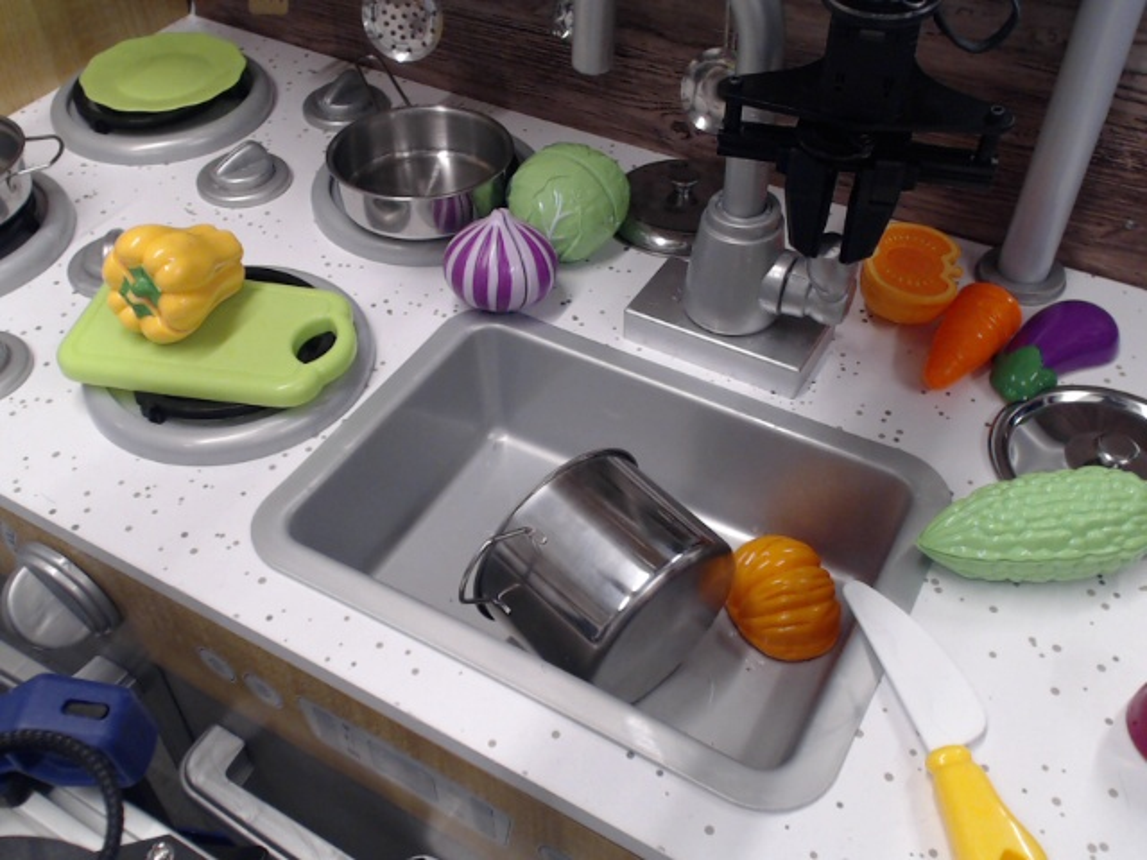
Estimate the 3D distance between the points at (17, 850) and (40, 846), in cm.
0.5
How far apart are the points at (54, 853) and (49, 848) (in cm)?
0.2
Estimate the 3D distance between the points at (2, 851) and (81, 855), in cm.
1.9
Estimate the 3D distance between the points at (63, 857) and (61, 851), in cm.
0.2
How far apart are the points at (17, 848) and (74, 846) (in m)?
0.014
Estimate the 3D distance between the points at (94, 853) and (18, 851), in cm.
1.8
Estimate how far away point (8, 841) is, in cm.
25.9
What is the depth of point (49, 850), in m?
0.257
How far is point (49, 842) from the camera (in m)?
0.259
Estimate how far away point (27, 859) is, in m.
0.256
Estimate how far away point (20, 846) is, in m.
0.258
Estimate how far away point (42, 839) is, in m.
0.259
